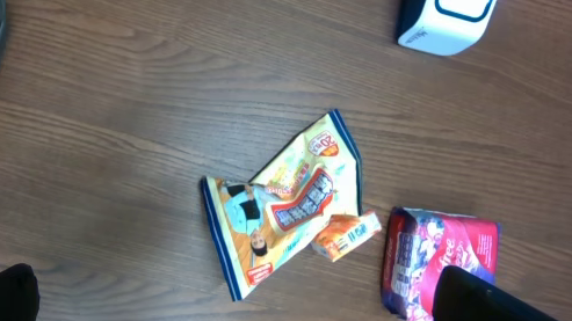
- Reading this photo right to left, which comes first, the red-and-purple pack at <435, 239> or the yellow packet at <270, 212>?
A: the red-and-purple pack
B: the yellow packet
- A
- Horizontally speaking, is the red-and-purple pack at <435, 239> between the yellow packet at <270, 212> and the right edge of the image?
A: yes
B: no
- A
